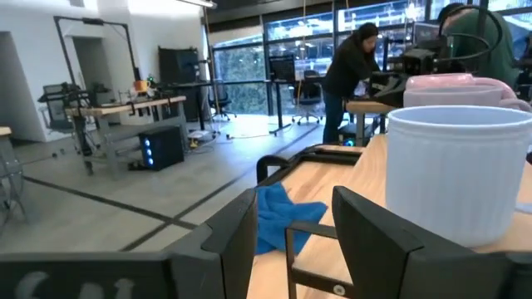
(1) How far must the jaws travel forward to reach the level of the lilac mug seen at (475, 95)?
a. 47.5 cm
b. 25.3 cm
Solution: b.
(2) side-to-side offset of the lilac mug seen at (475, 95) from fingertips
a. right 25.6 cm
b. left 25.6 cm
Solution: a.
